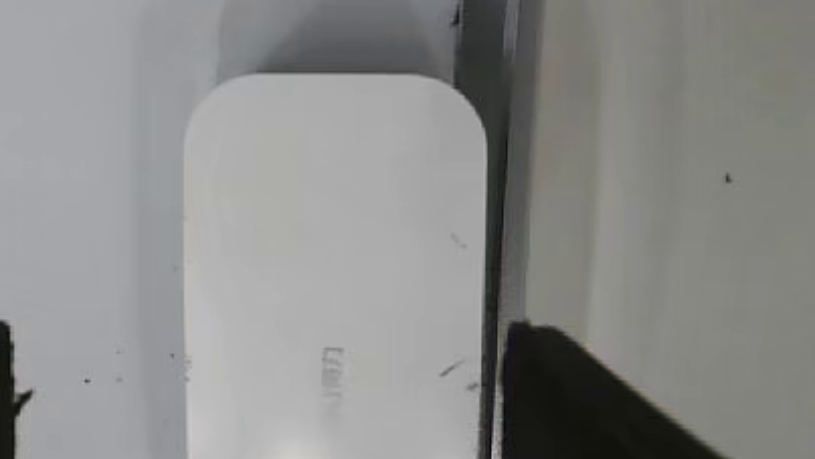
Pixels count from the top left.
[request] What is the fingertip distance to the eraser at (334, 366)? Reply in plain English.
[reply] About 0.09 m from the eraser at (334, 366).
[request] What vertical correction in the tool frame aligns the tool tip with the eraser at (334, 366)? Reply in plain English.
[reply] The gripper should go 0.05 m down.
